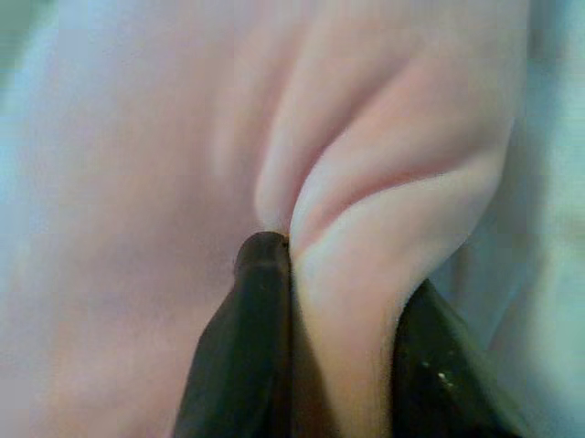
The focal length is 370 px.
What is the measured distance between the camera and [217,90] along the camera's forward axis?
0.10 m

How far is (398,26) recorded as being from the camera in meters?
0.08

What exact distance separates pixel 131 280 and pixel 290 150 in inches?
2.18

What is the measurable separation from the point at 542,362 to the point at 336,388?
7.0 centimetres

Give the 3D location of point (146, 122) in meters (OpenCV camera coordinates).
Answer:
(-0.037, -0.024, 0.096)

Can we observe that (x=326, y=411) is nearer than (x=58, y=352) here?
Yes

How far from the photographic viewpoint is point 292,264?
77mm

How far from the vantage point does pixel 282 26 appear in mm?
89

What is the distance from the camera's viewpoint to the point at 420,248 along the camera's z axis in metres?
0.07

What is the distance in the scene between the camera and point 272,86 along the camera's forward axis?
9.2 centimetres

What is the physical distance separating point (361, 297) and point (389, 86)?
0.148 ft

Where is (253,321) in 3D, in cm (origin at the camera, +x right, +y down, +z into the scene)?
(-0.6, 1.7, 6.1)

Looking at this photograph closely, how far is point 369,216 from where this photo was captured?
71 millimetres

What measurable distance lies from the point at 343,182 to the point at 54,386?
3.71 inches

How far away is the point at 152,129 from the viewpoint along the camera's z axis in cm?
9.6

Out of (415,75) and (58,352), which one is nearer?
(415,75)

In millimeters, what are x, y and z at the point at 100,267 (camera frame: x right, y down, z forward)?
(-52, 14, 101)

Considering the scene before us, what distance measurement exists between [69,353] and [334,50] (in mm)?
104

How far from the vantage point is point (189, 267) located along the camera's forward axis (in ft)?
0.33

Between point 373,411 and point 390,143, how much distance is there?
50 mm

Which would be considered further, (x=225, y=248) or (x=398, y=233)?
(x=225, y=248)
